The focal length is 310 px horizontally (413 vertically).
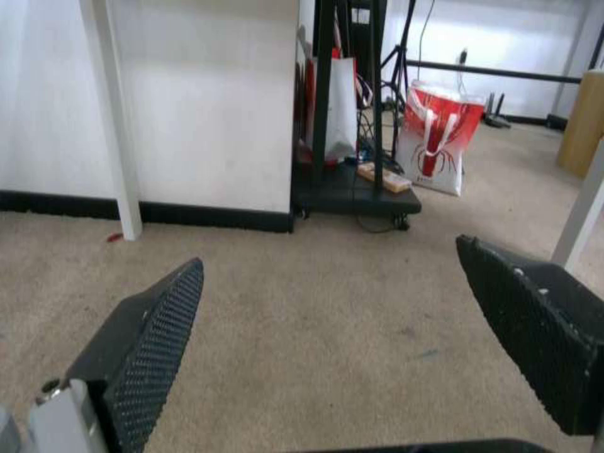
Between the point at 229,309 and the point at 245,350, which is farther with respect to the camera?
the point at 229,309

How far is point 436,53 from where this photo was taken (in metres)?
2.616

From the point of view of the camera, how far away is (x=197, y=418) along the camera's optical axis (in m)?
0.459

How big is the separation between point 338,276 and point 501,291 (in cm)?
66.9

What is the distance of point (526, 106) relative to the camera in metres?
2.770

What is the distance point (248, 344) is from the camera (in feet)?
1.887

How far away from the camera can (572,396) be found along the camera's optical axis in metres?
0.072

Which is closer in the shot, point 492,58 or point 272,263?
point 272,263

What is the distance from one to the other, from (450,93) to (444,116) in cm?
8.2

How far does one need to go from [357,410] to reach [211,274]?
0.411 m

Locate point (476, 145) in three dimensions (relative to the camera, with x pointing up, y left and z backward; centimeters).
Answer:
(43.9, -114.0, -199.2)

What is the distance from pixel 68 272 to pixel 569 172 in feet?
7.505

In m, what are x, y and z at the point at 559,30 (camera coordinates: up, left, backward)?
(1.304, -2.177, -2.576)

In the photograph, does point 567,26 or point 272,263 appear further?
point 567,26

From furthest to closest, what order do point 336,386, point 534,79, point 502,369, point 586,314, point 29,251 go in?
point 534,79 > point 29,251 > point 502,369 > point 336,386 > point 586,314

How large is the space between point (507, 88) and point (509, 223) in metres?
2.159

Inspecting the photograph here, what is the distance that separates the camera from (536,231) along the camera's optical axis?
1.071 m

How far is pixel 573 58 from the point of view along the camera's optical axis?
2625 millimetres

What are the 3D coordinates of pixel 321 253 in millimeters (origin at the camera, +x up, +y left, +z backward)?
(-40, -51, -833)

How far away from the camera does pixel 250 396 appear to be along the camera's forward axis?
49.5 cm

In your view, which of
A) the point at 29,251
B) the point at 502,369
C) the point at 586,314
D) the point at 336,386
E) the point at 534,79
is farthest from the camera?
the point at 534,79

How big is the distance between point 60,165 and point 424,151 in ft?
4.012

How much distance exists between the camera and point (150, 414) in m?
0.083
